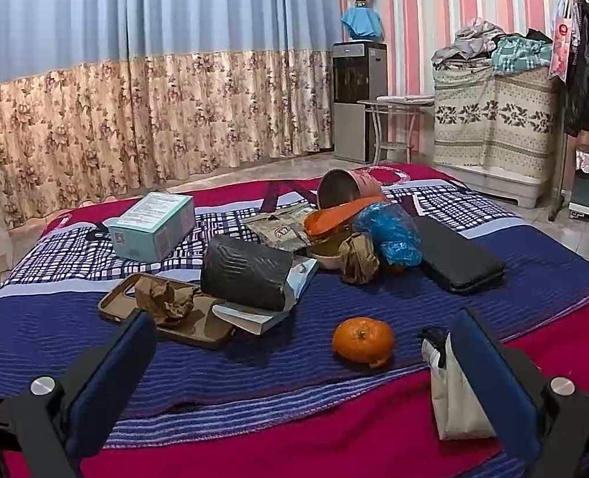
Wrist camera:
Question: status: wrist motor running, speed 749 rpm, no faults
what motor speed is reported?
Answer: 749 rpm

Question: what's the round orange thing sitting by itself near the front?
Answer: An orange or mandarin

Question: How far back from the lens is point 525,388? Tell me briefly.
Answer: That's 2.6 inches.

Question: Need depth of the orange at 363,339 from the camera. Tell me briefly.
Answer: Somewhere near 9.9 inches.

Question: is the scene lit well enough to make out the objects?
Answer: Yes, the room is bright enough to see the objects clearly.

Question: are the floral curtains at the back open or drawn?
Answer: The floral curtains are drawn closed.

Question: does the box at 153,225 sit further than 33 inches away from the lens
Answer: no

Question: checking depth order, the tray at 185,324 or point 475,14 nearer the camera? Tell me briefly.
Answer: The tray at 185,324.

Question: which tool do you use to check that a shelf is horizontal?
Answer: A spirit level

